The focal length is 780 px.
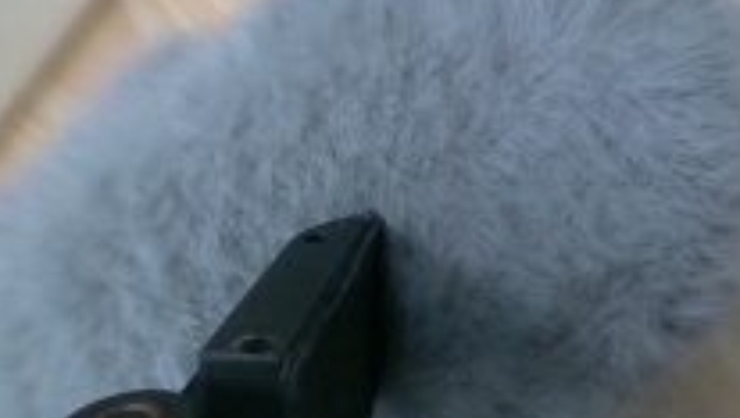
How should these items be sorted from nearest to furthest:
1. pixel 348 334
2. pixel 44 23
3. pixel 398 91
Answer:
pixel 348 334 → pixel 398 91 → pixel 44 23

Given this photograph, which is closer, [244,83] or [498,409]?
[498,409]

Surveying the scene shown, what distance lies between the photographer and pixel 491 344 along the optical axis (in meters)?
0.099

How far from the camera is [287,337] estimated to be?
7.3cm

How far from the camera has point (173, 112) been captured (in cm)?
13.0

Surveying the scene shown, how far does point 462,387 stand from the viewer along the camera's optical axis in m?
0.100

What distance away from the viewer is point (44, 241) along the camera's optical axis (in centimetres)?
13.4

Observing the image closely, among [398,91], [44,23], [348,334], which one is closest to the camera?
[348,334]

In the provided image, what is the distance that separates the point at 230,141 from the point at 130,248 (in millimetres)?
22

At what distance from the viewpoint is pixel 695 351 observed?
0.126 m

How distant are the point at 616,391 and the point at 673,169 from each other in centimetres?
2.9

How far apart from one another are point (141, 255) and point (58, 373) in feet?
0.067

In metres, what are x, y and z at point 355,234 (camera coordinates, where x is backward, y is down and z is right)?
(-0.098, 0.003, -0.001)

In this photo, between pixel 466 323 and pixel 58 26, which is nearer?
pixel 466 323

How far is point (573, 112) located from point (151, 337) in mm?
66

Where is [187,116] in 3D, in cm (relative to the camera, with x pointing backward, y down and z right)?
(-12.7, -1.4, -2.7)

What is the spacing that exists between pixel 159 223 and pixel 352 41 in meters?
0.039

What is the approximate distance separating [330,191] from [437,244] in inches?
0.69

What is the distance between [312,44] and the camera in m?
0.117

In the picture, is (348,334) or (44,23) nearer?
(348,334)

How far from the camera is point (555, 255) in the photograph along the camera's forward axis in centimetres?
9.6

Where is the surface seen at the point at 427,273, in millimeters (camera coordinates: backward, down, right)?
(-104, 9, 8)

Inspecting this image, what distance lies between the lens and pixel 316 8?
0.393ft
